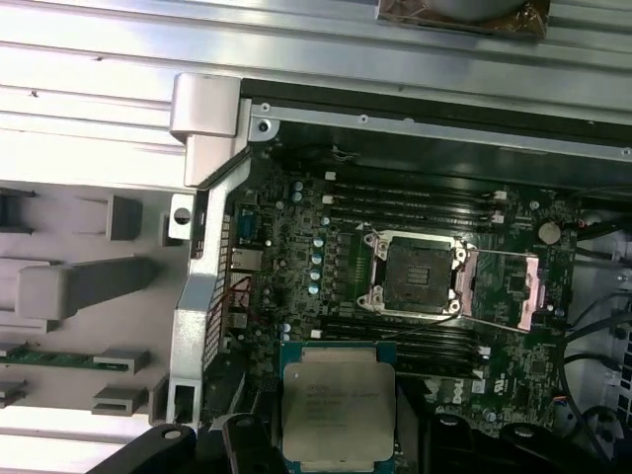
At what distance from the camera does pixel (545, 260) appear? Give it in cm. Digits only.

35.5

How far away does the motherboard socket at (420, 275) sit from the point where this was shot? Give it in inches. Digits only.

13.8

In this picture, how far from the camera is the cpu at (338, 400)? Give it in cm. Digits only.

14.8

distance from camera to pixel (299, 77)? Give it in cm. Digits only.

36.5

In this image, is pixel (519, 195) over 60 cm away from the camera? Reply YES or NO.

NO

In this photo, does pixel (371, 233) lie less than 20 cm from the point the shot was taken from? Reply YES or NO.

NO

